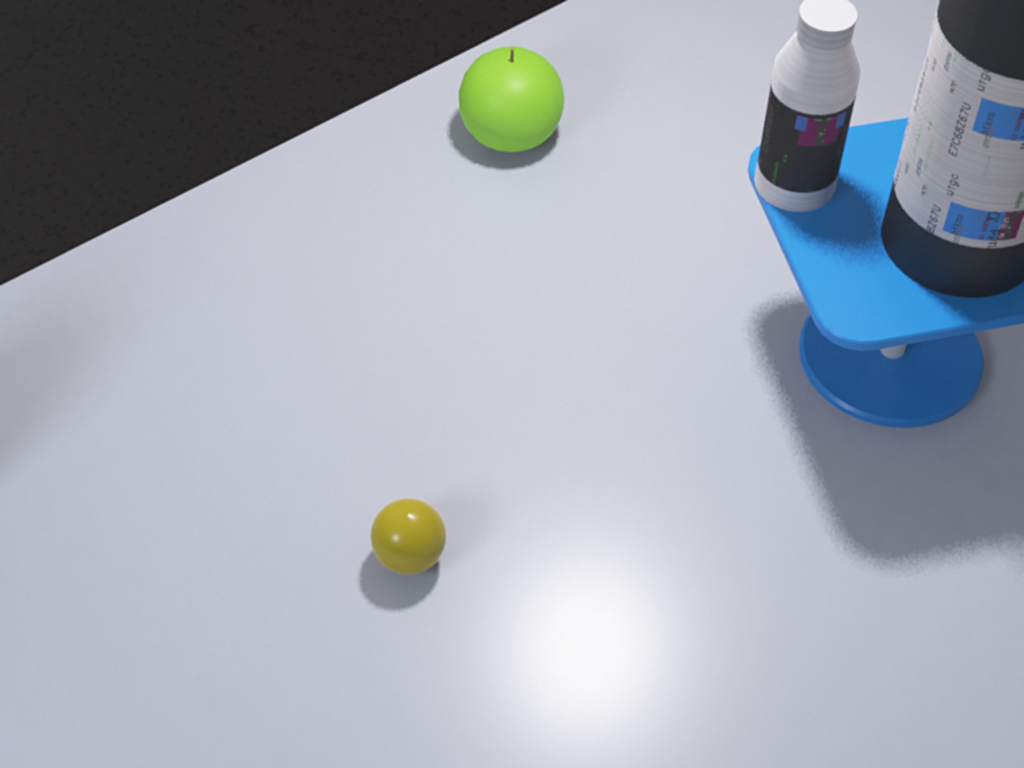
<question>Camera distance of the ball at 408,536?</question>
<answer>94.7 centimetres or so.</answer>
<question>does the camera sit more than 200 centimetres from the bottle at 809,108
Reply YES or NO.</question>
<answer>NO</answer>
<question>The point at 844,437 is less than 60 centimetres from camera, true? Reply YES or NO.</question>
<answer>NO</answer>
